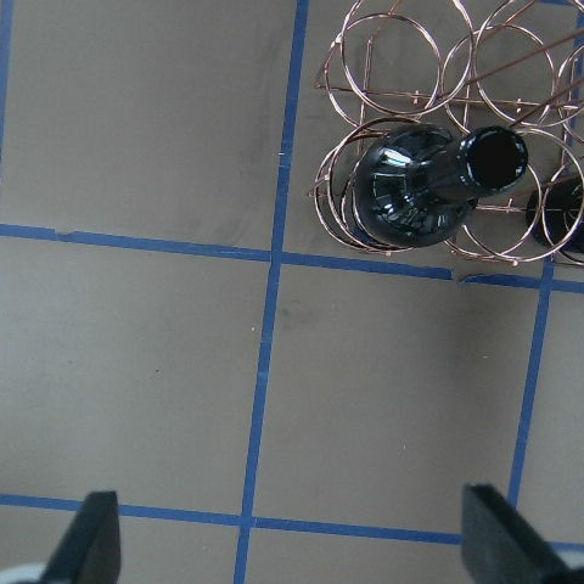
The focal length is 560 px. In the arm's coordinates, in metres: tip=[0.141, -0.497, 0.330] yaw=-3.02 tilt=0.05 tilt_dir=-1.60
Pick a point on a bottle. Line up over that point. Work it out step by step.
Bottle: pixel (421, 179)
Where the gripper would land: (257, 343)
Offset right in the image ≈ 0.080 m
Offset up in the image ≈ 0.109 m
Image right, in the arm's axes = (cos(yaw), sin(yaw)) = (cos(-3.02), sin(-3.02)) = (-0.993, -0.121)
Image up, in the arm's axes = (-sin(yaw), cos(yaw)) = (0.121, -0.993)
Move = offset right × image right + offset up × image up = 0.080 × (-0.993, -0.121) + 0.109 × (0.121, -0.993) = (-0.066, -0.118) m
Goal = tip + move = (0.141, -0.497) + (-0.066, -0.118) = (0.075, -0.615) m
Distance to move = √((-0.066)² + (-0.118)²) = 0.135 m
Lined up before the move (within 0.02 m)? 0.135 ≥ 0.02, so no
